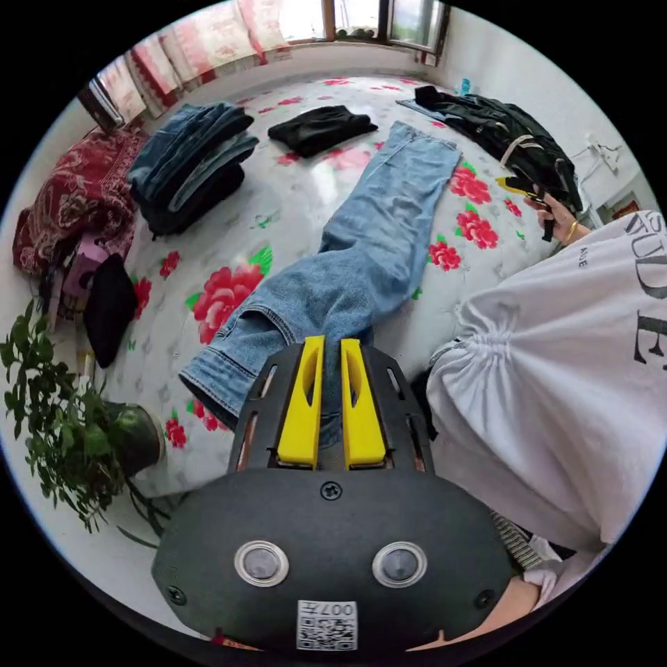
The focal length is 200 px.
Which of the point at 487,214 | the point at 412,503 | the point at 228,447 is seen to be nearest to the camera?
the point at 412,503

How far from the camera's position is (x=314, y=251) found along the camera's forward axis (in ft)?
1.35

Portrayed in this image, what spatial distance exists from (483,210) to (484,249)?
169mm

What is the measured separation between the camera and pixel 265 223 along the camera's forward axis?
431mm

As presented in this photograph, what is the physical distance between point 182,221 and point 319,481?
25.90 inches

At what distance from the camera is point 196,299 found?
0.41 m

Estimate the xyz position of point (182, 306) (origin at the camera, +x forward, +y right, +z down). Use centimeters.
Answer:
(40.9, -39.4, -8.3)

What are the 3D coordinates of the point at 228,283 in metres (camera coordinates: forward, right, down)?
(0.409, -0.249, -0.130)

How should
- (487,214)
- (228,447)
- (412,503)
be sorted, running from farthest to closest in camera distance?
(487,214) > (228,447) > (412,503)

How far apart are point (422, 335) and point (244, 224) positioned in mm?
518

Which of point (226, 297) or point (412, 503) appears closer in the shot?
point (412, 503)

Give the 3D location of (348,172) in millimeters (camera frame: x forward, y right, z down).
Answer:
(452, 39, -487)

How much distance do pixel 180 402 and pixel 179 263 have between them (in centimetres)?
38.0

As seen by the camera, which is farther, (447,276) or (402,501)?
(447,276)

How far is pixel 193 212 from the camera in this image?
1.349ft

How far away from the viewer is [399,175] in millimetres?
428

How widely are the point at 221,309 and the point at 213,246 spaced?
0.631 ft

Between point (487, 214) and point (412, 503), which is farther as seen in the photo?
point (487, 214)

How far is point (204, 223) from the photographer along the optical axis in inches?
17.47

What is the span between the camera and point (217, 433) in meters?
0.36

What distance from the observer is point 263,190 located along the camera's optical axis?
452 millimetres

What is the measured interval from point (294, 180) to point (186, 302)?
45.2 centimetres

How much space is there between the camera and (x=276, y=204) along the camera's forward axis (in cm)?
44.0
